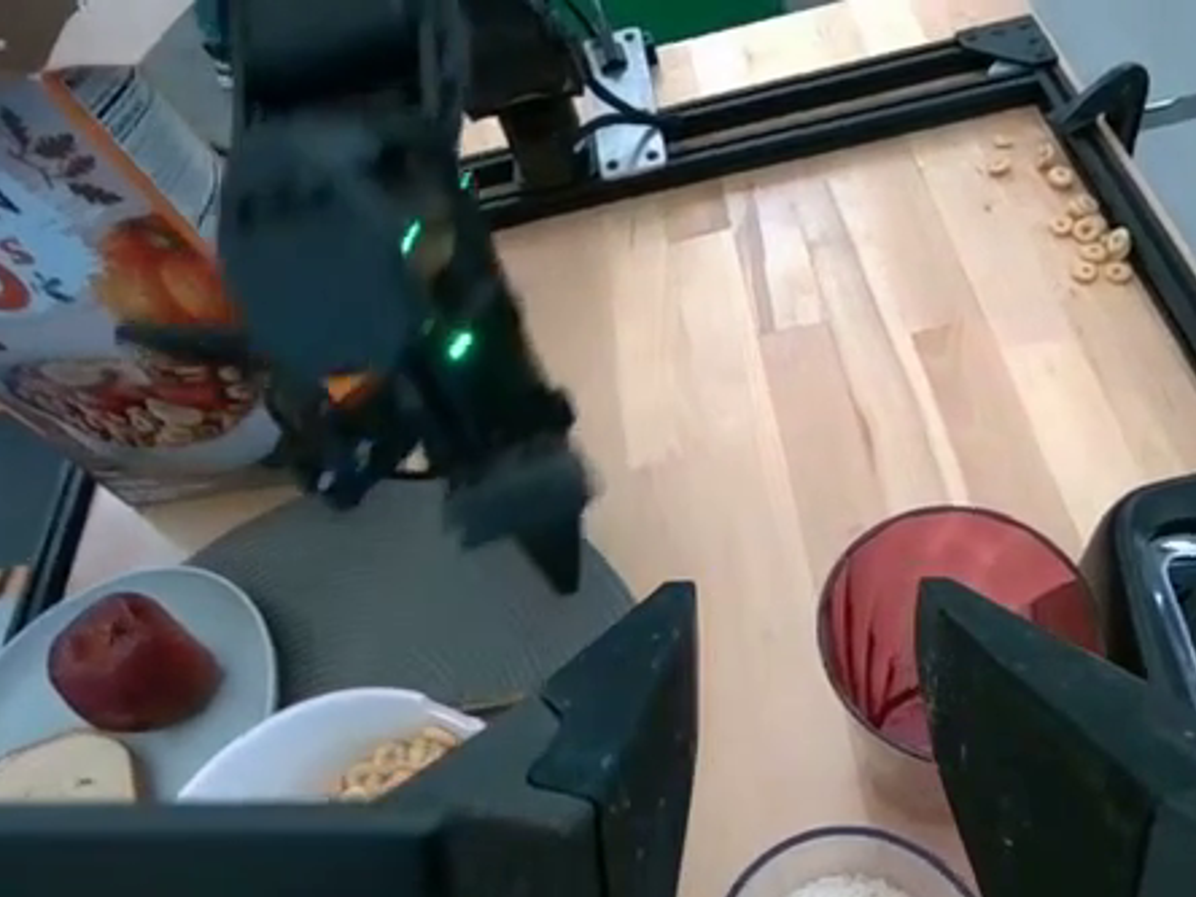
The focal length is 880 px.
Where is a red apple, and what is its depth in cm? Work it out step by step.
Position in the image: (133, 672)
Edges: (77, 617), (180, 720)
Size in the image = √((180 - 77)² + (720 - 617)²) = 146 px
Physical size ≈ 7.3 cm
Depth = focal length · physical size / size in the image = 880 · 7.3 / 146 = 44.0 cm
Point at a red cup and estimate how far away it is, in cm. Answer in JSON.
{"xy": [960, 542], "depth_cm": 31.4}
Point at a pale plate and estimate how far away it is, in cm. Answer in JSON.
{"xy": [6, 715], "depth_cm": 49.0}
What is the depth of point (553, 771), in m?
0.06
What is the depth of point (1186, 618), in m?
0.28
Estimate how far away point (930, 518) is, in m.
0.32
